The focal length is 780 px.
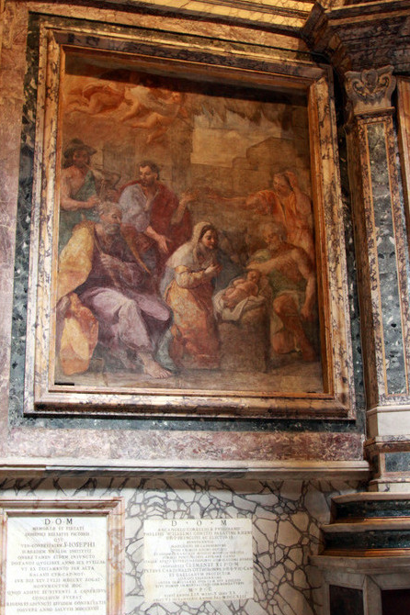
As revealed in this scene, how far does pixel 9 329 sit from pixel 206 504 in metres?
1.92

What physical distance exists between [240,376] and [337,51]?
10.0ft

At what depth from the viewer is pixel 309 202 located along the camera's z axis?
6820 mm

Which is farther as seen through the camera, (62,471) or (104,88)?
(104,88)

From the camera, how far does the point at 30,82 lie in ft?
20.6

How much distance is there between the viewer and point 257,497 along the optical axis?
575 cm

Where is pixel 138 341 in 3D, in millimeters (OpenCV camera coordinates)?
(-515, 267, 5992)

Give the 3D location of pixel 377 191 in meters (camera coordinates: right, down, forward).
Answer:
(1.44, -0.97, 6.54)

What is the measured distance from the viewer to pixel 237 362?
617 cm

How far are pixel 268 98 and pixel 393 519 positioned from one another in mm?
3807

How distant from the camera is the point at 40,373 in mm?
5582

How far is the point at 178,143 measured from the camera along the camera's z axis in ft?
21.7

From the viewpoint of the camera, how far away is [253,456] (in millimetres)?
5826

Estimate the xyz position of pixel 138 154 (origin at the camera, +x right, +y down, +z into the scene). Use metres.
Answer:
(-0.56, -1.27, 6.49)

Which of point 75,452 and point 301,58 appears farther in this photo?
point 301,58

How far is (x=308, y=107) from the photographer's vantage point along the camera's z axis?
23.1 feet

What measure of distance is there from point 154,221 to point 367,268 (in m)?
1.78

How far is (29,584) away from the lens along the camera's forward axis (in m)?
5.11

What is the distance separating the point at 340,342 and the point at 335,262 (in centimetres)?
70

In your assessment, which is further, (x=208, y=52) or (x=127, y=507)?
(x=208, y=52)

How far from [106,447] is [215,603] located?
1.34 meters
